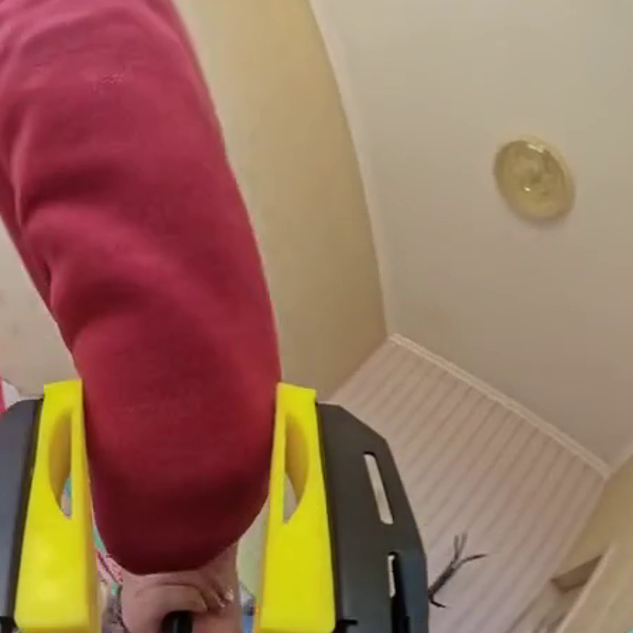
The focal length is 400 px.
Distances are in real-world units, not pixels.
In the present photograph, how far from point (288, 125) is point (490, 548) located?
300.5 cm

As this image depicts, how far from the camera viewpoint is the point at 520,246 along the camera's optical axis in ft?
7.545

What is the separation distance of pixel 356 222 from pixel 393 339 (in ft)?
4.074

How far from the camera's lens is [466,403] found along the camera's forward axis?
3.233 metres

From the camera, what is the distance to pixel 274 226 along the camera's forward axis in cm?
234.9

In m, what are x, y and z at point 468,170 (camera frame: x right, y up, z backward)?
(0.886, 0.823, -2.211)

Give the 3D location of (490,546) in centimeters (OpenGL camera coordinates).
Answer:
(136.6, -151.9, -251.9)

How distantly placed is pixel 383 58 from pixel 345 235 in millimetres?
1185

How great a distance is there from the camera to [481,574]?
241.6 cm

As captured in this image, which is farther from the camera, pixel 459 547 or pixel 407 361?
pixel 407 361

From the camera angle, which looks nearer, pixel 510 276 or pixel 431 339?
pixel 510 276

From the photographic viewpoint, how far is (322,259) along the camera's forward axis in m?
2.750

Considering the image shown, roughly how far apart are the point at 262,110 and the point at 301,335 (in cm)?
150.7

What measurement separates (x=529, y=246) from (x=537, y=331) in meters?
0.618

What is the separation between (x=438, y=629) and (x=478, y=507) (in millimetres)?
897

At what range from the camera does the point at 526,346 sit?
2724 millimetres

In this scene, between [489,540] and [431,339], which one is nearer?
[489,540]

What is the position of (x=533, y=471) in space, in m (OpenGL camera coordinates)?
(1.764, -1.074, -2.842)

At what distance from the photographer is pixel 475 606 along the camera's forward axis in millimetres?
2287

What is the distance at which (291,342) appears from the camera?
2.841m

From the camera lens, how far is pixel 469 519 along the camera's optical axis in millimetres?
2646
